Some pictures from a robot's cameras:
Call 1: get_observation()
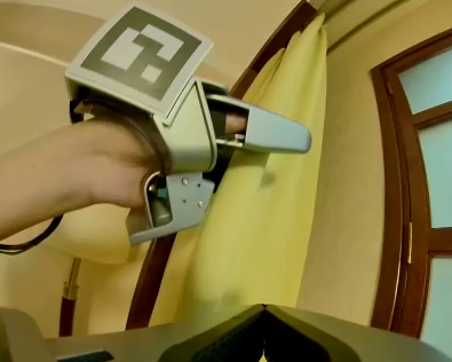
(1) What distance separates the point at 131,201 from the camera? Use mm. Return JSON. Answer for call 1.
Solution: {"value_mm": 140}
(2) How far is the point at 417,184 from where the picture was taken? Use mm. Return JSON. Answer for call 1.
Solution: {"value_mm": 180}
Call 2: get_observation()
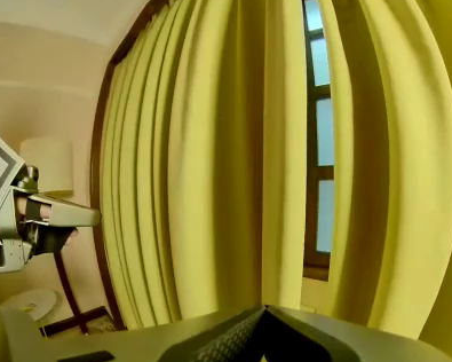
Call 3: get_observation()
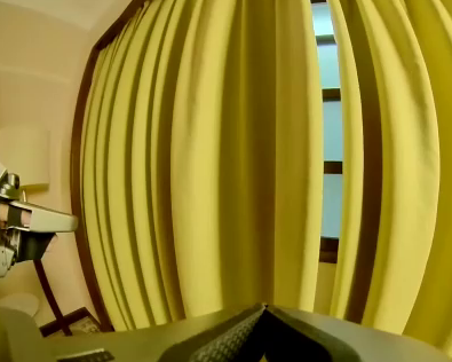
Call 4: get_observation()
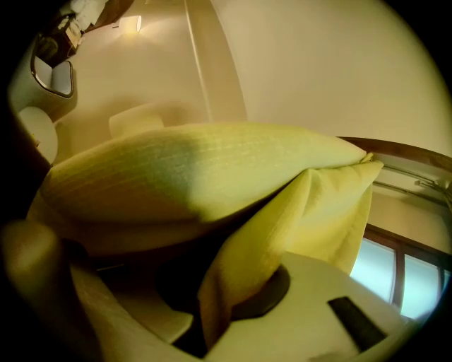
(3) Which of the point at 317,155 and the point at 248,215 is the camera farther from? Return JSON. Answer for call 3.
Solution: {"value": "point at 248,215"}
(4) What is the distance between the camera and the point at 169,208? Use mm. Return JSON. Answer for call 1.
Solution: {"value_mm": 134}
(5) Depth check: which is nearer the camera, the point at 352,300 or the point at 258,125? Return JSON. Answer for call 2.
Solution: {"value": "point at 352,300"}
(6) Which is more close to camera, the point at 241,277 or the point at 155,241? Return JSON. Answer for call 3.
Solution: {"value": "point at 241,277"}
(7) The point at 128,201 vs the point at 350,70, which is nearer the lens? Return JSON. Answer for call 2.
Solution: {"value": "point at 350,70"}
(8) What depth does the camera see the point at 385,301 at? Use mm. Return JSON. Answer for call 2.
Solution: {"value_mm": 164}
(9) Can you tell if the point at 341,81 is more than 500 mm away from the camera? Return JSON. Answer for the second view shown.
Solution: {"value": false}
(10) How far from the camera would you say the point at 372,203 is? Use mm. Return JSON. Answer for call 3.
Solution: {"value_mm": 300}
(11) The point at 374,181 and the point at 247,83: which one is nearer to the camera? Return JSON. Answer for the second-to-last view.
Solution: {"value": "point at 374,181"}
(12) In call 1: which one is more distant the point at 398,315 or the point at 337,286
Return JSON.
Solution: {"value": "point at 337,286"}
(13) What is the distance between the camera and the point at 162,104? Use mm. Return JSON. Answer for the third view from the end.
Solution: {"value_mm": 648}
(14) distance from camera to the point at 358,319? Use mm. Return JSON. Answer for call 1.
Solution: {"value_mm": 154}
